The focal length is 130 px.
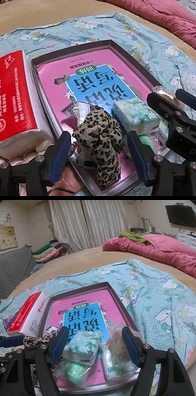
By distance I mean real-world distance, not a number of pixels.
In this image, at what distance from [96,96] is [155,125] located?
12.4 cm

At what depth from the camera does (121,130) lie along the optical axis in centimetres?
18.2

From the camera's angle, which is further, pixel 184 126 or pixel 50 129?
pixel 50 129

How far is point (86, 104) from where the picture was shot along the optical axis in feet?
0.64

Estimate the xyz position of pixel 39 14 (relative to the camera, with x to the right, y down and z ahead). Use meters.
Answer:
(-0.319, -0.457, 0.524)

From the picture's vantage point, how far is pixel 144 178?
6.3 centimetres

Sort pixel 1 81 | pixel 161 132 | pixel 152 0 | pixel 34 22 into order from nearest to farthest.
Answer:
pixel 1 81 → pixel 161 132 → pixel 34 22 → pixel 152 0

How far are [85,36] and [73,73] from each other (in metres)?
0.20

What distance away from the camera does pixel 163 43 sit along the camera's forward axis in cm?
42.6

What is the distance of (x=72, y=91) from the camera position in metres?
0.25

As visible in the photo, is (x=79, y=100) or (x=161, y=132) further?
(x=79, y=100)

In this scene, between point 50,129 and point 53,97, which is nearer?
point 50,129

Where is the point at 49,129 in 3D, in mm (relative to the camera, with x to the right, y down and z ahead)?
(-66, 42, 159)

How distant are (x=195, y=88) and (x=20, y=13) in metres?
0.94

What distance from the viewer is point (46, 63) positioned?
0.28 m

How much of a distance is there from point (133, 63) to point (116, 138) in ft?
0.69

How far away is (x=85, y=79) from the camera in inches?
10.61

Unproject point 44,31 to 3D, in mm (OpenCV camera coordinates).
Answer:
(-204, -255, 406)

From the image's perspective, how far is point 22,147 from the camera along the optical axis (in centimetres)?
12.4

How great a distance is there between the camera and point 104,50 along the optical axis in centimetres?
34.0

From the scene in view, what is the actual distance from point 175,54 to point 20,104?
1.610 feet

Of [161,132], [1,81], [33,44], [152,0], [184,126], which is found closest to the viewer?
[184,126]

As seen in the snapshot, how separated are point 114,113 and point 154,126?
0.258 ft
